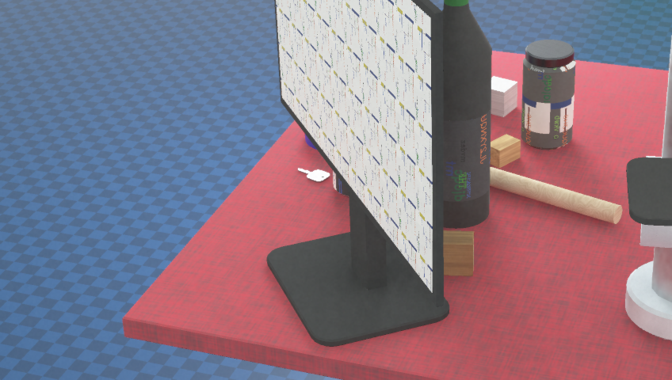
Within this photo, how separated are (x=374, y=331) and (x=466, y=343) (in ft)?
0.346

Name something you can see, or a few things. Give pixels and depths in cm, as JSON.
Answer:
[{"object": "jar", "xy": [547, 94], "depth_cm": 199.3}, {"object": "bottle", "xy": [465, 117], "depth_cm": 178.6}]

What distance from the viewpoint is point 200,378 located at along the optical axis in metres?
2.612

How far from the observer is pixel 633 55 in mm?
3763

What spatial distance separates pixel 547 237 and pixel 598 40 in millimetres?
2112

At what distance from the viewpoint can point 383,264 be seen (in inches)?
67.63

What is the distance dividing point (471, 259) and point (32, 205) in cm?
166.5

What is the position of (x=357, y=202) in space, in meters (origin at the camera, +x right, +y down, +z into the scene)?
(0.025, 0.014, 1.661)

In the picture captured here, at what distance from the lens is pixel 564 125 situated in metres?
2.023

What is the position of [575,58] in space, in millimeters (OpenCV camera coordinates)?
(623, -343, 3760)

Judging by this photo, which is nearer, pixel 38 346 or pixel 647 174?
pixel 647 174

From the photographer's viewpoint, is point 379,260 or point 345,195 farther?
point 345,195

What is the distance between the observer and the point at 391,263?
5.835 ft

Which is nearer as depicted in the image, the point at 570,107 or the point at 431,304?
the point at 431,304

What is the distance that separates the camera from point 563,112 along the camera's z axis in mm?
2010

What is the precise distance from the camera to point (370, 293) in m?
1.722

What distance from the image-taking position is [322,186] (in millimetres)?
1974

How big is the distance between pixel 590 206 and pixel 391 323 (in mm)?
354
